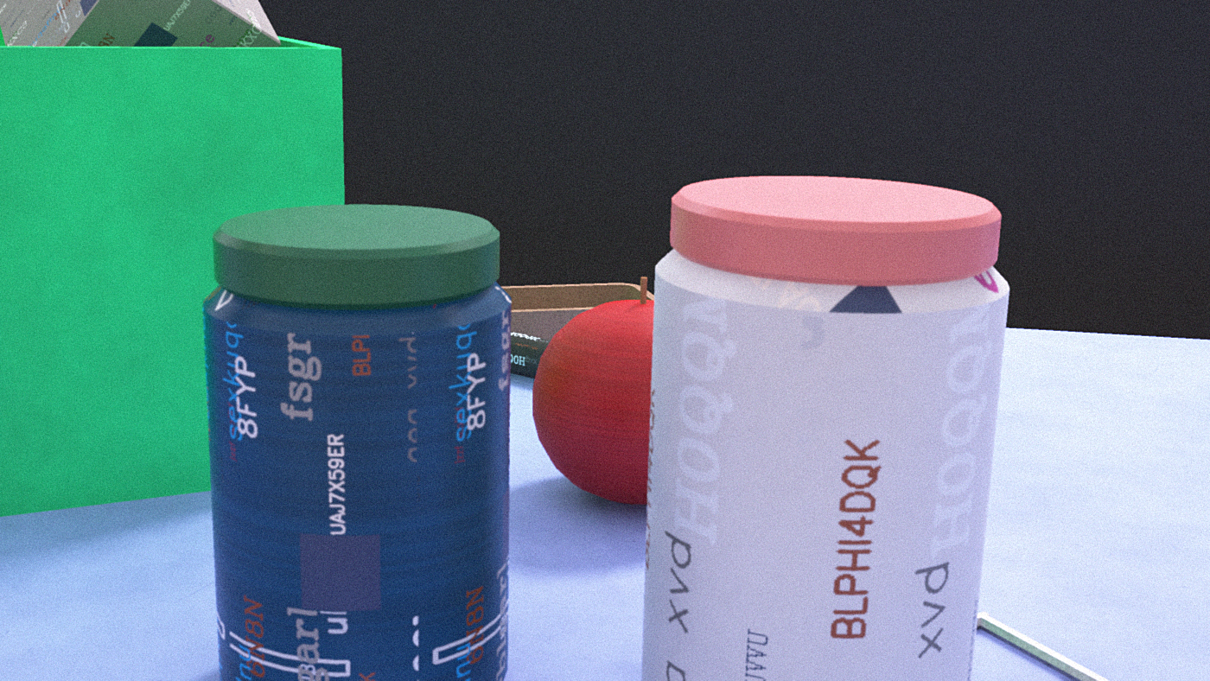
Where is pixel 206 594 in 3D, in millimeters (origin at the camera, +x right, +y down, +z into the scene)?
(-130, 83, 460)

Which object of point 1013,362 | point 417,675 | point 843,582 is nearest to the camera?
point 843,582

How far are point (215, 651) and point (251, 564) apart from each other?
7.6cm

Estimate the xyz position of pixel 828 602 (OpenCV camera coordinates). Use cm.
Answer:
(5.3, 6.3, 33.6)

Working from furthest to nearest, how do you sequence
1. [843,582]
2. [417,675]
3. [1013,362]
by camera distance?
[1013,362], [417,675], [843,582]

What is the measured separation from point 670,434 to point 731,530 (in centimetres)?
2.9

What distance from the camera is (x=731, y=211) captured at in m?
0.330

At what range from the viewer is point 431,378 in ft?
1.139

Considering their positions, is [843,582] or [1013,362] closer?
[843,582]

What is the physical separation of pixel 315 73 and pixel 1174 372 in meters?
0.492

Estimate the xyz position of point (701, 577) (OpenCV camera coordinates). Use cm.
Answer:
(2.4, 5.9, 34.9)

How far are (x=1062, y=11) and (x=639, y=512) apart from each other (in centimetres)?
59.6

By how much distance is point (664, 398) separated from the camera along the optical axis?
354 millimetres

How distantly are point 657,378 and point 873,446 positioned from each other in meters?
0.060

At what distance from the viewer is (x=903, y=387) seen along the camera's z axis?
12.77 inches

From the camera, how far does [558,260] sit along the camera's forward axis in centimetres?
106.1

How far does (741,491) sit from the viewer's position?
336 mm

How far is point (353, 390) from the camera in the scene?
0.341 metres

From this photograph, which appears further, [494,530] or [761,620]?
[494,530]

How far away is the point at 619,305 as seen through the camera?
1.771 ft

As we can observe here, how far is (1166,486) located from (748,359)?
33.0cm

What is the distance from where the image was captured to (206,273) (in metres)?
0.532
